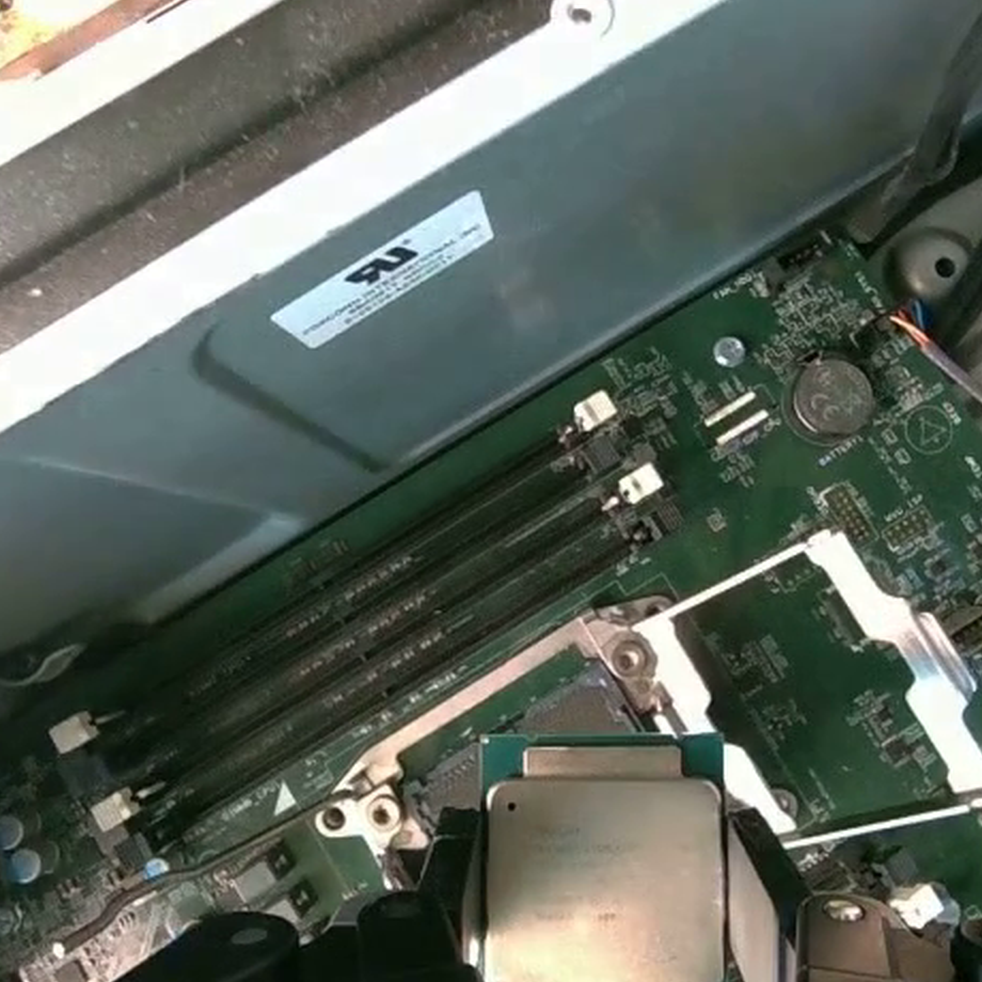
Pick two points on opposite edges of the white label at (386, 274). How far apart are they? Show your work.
True size ≈ 3.0 cm
Opposite edges: (291, 333), (485, 213)
Size in the image = sqrt((485 - 291)^2 + (333 - 213)^2) = 228 px
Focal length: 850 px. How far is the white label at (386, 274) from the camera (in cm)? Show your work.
Depth = focal length * true size / size in the image = 850 * 3.0 / 228 = 11.2 cm
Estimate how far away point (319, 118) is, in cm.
6.7
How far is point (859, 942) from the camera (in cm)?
10.1
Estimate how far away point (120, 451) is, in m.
0.112
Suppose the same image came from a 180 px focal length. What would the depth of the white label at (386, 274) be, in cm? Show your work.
Depth = focal length * true size / size in the image = 180 * 3.0 / 228 = 2.4 cm
